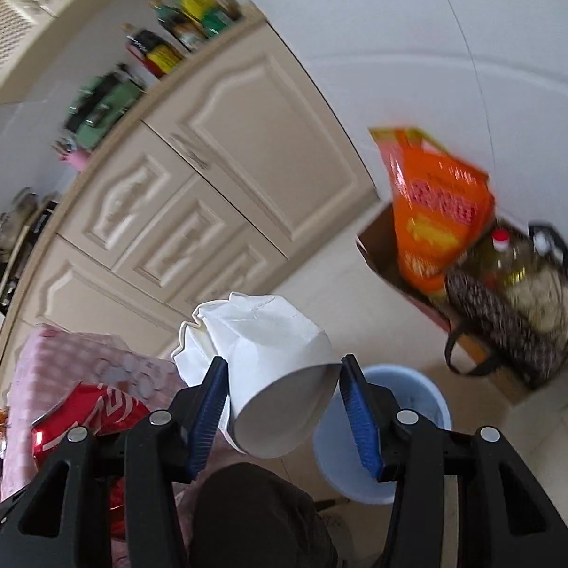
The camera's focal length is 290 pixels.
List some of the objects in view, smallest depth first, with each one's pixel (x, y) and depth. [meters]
cooking oil bottle: [509, 260]; 0.406 m
light blue plastic basin: [338, 459]; 0.482 m
orange plastic bag: [442, 203]; 0.502 m

